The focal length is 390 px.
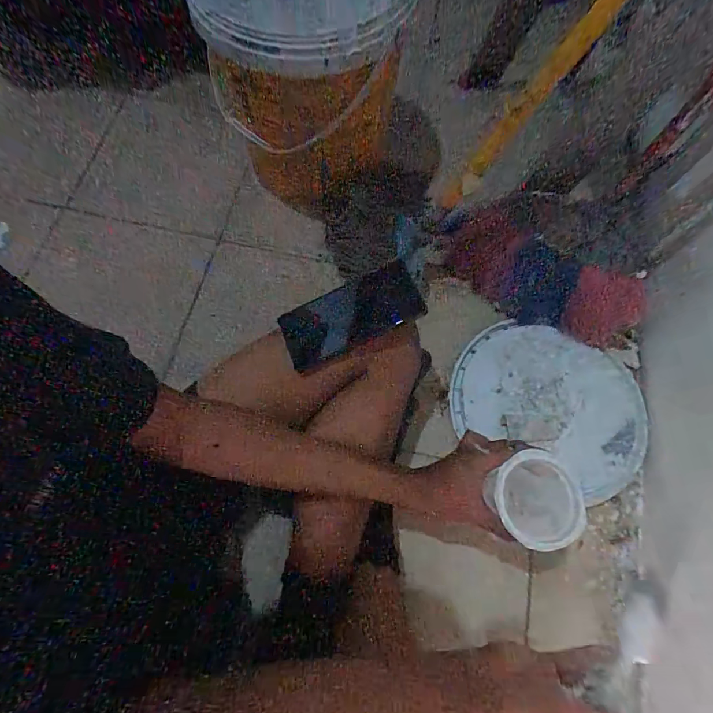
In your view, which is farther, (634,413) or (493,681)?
(634,413)

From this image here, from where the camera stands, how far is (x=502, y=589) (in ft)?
1.738

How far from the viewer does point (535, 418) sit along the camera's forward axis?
588 millimetres

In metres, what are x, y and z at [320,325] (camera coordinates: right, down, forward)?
(-0.038, -0.033, 0.407)

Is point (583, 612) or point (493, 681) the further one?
point (583, 612)

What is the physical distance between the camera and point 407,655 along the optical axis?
432 millimetres

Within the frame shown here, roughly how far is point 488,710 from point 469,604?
153 mm

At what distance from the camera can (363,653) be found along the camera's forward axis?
0.436 metres

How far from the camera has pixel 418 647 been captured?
1.429 ft

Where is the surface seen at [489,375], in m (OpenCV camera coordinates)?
(0.211, 0.031, 0.617)

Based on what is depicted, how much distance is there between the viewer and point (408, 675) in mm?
424

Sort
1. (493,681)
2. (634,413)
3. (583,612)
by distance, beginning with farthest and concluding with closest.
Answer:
(634,413) → (583,612) → (493,681)

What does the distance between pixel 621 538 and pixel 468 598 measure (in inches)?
9.46

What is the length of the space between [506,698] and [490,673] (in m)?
0.022

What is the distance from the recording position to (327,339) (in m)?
0.422

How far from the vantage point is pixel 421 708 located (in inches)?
15.96

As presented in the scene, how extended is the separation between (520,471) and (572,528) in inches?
3.01

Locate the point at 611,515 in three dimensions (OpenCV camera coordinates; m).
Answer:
(0.371, 0.231, 0.564)

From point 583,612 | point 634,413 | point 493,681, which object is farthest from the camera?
point 634,413

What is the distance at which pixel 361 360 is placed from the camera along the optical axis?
0.452 metres

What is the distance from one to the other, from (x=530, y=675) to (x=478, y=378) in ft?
1.203

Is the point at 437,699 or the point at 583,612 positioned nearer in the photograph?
the point at 437,699

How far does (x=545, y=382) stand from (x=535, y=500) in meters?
0.237
